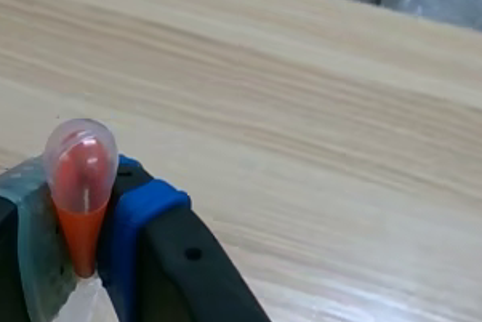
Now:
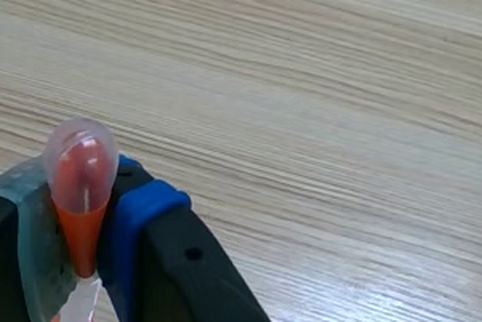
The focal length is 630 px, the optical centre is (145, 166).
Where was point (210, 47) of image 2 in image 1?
[183, 107]
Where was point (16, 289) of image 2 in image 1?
on the gripper
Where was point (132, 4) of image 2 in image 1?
[110, 65]
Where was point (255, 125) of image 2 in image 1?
[222, 184]
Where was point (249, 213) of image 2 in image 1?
hidden
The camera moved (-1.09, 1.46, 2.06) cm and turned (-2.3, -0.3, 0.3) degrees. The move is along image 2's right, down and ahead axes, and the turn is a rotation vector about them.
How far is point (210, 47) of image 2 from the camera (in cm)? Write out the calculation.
Same point in image 1: (183, 107)
Lens distortion: small
Without the rotation = (183, 107) rotated by (2.3, 0.3, -0.3) degrees = (186, 81)
Parallax in y = 81 − 47 = 34 px
Pixels from centre = 81 − 166 = -85 px
Depth = (focal length × move down − pixels from centre × move ahead) ÷ parallax = (630 × 1.46 − (-85) × 2.06) ÷ 34 = (919.8 − (-175.1)) ÷ 34 = 1094.9 ÷ 34 = 32.2 cm
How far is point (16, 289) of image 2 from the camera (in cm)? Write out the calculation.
Same point in image 1: it moves with the camera, so can't triangulate
Estimated depth ≈ 10.1 cm
